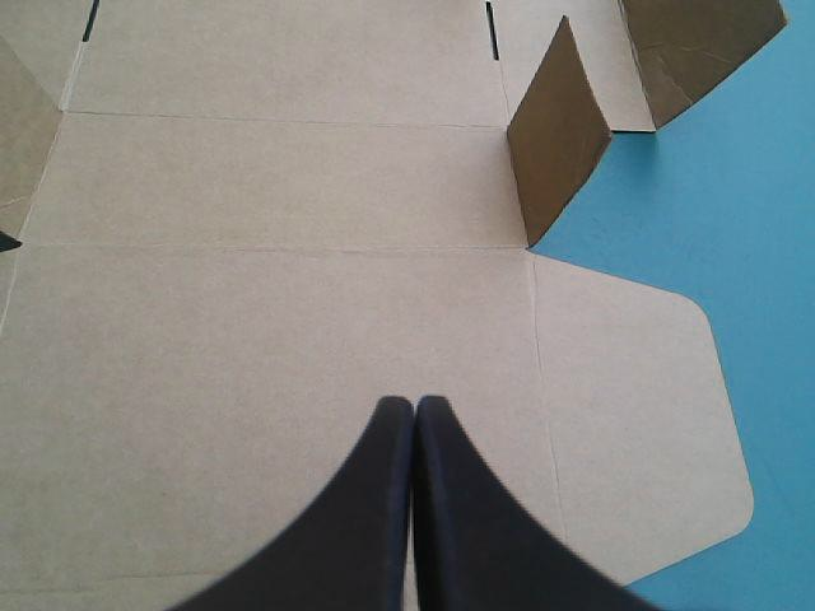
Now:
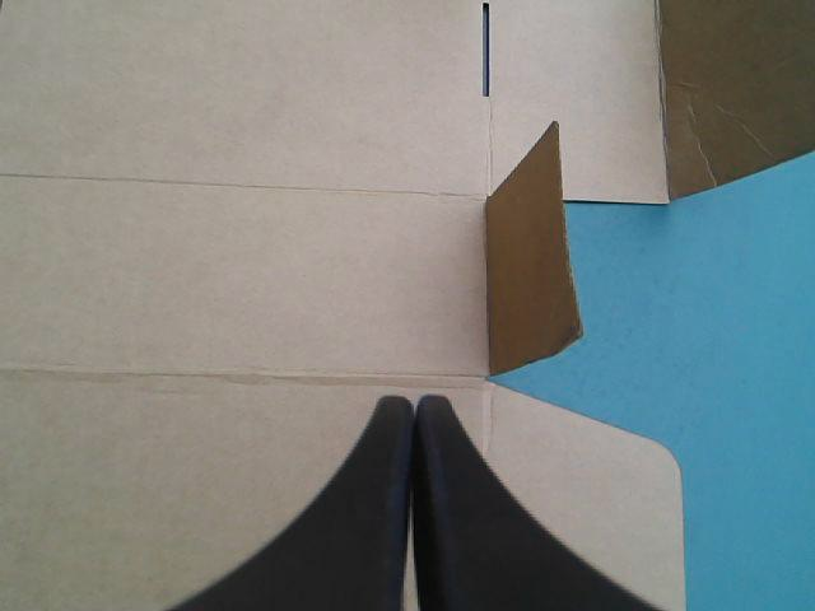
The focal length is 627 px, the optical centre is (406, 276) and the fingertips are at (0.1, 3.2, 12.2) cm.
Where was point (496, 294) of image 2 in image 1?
[526, 181]
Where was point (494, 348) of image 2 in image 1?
[531, 220]
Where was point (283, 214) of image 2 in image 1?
[338, 140]
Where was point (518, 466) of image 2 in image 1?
[565, 317]
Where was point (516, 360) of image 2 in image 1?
[550, 212]
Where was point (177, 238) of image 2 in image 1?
[250, 157]
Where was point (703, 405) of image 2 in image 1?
[716, 272]
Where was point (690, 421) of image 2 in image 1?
[707, 286]
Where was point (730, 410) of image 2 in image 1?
[739, 276]
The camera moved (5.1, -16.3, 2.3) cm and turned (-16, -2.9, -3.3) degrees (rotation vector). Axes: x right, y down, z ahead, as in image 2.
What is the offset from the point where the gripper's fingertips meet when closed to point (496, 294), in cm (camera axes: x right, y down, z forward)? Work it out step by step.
In image 1: (526, 181)
Lens distortion: small
Corrected for the turn = (526, 181) rotated by (16, 2.9, 3.3) degrees = (583, -4)
Shift in y = -4 - 294 = -298 px
Pixels from centre = -4 - 276 = -280 px
Depth = (focal length * move down - pixels from centre * move ahead) / shift = (627 * (-16.3) - (-280) * 2.3) / (-298) = (-10220.1 - (-644)) / (-298) = -9576.1 / (-298) = 32.1 cm
Right of the camera = (x - centre x) * depth / focal length = (496 - 406) * 32.1 / 627 = 4.6 cm
Down from the camera = (y - centre y) * depth / focal length = (294 - 276) * 32.1 / 627 = 0.9 cm
From the fingertips = (right, down, depth) - fingertips = (4.6, 0.9, 32.1) - (0.1, 3.2, 12.2) = (4.5, -2.3, 19.9) cm
Between the fingers? no
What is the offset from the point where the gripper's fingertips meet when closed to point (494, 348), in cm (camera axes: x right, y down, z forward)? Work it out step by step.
In image 1: (531, 220)
Lens distortion: small
Corrected for the turn = (531, 220) rotated by (16, 2.9, 3.3) degrees = (583, 41)
Shift in y = 41 - 348 = -307 px
Pixels from centre = 41 - 276 = -235 px
Depth = (focal length * move down - pixels from centre * move ahead) / shift = (627 * (-16.3) - (-235) * 2.3) / (-307) = (-10220.1 - (-540.5)) / (-307) = -9679.6 / (-307) = 31.5 cm
Right of the camera = (x - centre x) * depth / focal length = (494 - 406) * 31.5 / 627 = 4.4 cm
Down from the camera = (y - centre y) * depth / focal length = (348 - 276) * 31.5 / 627 = 3.6 cm
From the fingertips = (right, down, depth) - fingertips = (4.4, 3.6, 31.5) - (0.1, 3.2, 12.2) = (4.3, 0.4, 19.3) cm
Between the fingers? no
